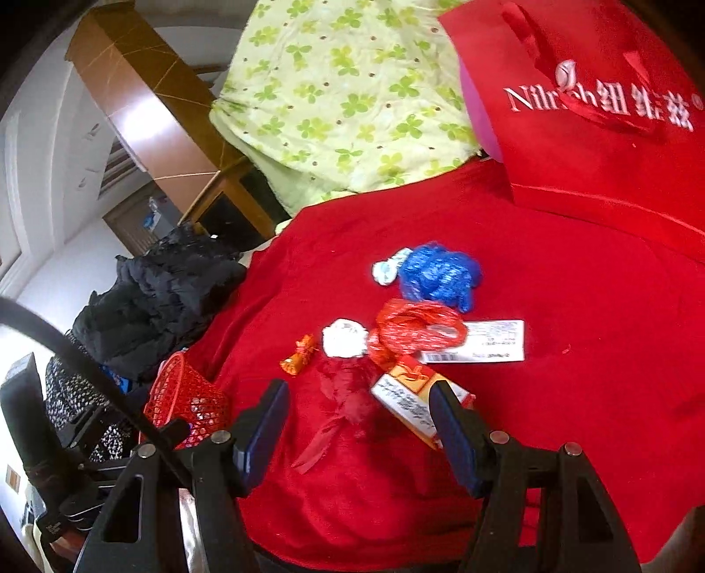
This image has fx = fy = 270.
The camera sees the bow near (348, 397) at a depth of 0.276 m.
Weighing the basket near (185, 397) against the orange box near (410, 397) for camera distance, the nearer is the orange box.
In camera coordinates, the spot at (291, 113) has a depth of 0.850 m.
